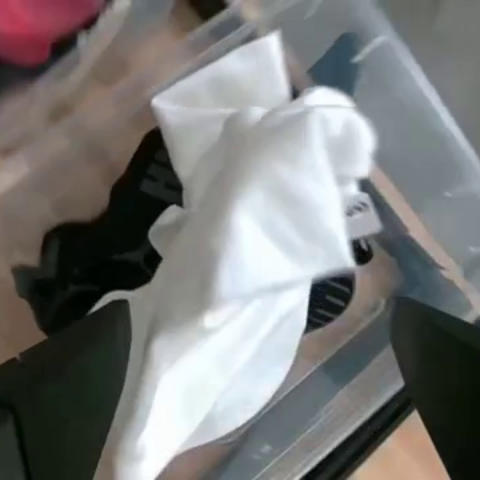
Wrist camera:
1. How far laterally do the gripper fingers have to travel to be aligned with the fabric located at (19, 27)?
11.8cm to the left or so.
2. How far does the TCP still need to travel forward to reach the level of the fabric located at (19, 27)?
Looks like 15.2cm.
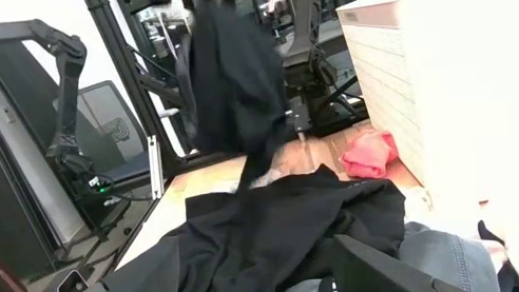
3. How far laterally do the gripper fingers have to travel to be aligned with the red-pink cloth located at (372, 152)?
18.8cm to the right or so.
4. How far does the TCP still need to travel forward to reach the level of the black cloth located at (250, 254)?
Looks like 16.8cm.
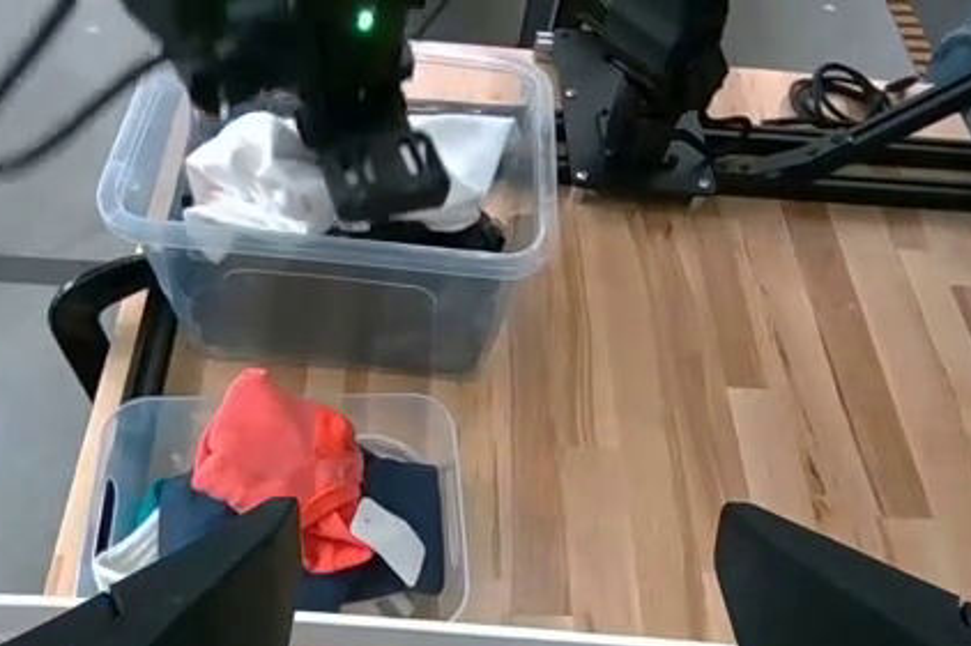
5. How far laterally do the gripper fingers have to travel to be aligned with the white cloth located at (256, 182)?
12.1cm to the left or so.
6. How far does the TCP still need to travel forward to reach the level of the white cloth located at (256, 182)?
Looks like 34.8cm.
